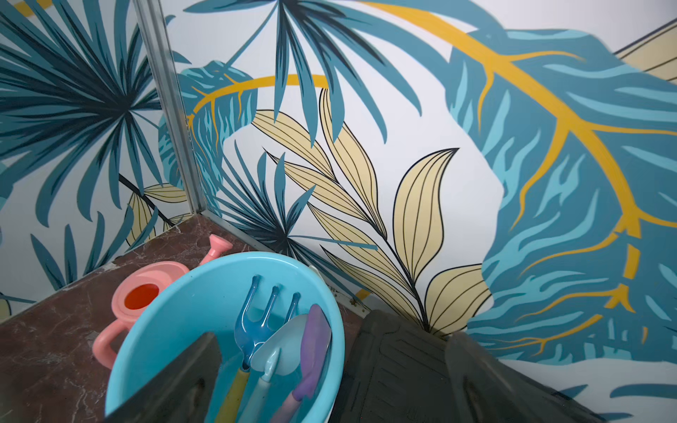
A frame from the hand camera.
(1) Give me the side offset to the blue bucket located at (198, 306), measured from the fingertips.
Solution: left by 14.9 centimetres
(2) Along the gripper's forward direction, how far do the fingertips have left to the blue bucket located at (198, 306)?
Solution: ~12.5 centimetres
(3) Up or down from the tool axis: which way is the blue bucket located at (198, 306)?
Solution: down
